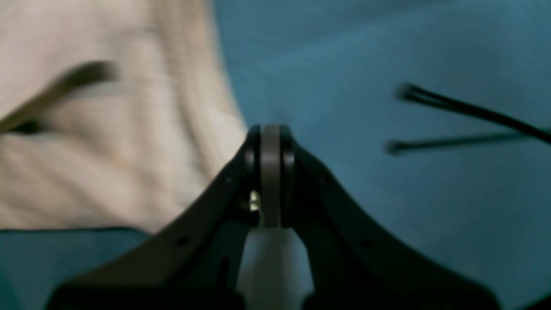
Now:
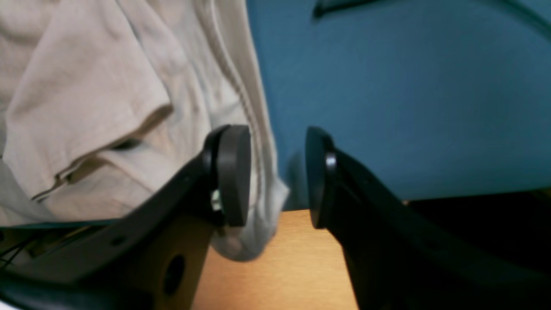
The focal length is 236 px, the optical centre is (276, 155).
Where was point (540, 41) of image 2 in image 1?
out of view
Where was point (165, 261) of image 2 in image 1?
on the gripper
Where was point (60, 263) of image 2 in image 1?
on the gripper
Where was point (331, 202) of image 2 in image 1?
on the gripper
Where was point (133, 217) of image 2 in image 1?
on the gripper
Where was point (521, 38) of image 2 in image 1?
out of view
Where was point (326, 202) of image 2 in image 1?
on the gripper
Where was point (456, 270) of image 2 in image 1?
on the gripper
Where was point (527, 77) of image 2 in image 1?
out of view
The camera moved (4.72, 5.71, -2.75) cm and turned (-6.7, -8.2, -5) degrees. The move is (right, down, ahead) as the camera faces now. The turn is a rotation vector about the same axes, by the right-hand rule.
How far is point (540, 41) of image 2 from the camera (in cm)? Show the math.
Same point in image 1: out of view, so can't triangulate
Estimated depth ≈ 10.0 cm
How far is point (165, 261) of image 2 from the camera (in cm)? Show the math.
Same point in image 1: it moves with the camera, so can't triangulate
Estimated depth ≈ 6.4 cm
